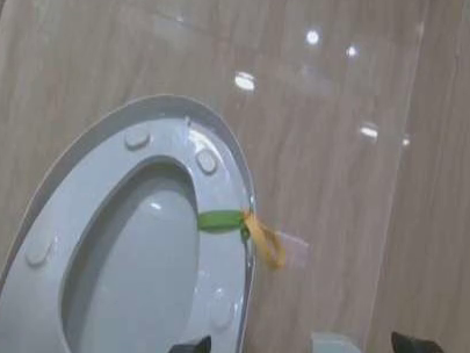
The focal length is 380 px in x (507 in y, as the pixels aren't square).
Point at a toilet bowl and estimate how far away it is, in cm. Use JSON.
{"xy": [114, 278], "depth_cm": 64.1}
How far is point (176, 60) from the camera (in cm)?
96.3
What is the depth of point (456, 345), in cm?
50.3
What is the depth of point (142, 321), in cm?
63.0
